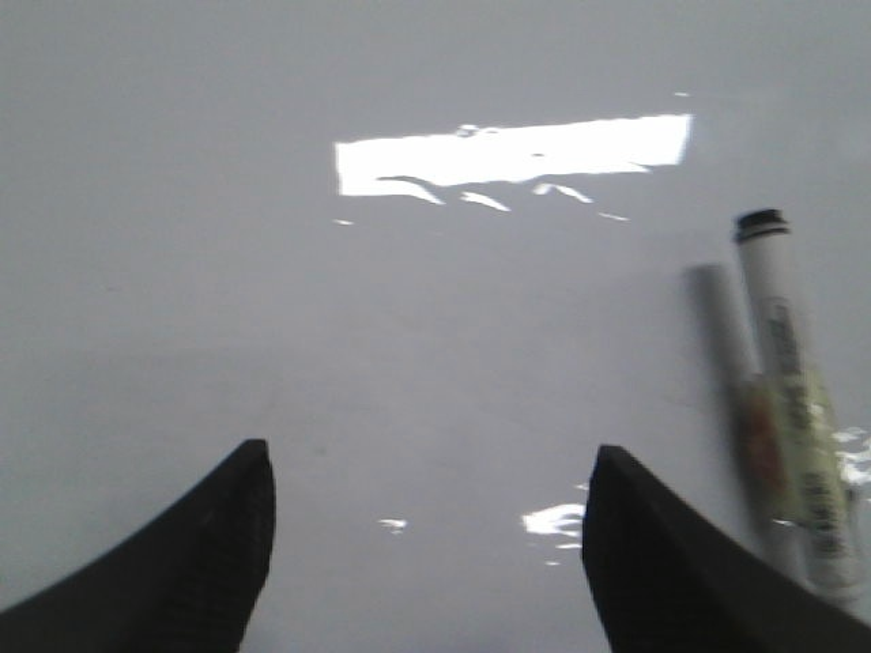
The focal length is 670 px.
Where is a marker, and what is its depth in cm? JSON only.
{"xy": [818, 499], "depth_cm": 18.8}
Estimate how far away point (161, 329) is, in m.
0.20
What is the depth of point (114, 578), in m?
0.07
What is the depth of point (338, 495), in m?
0.20
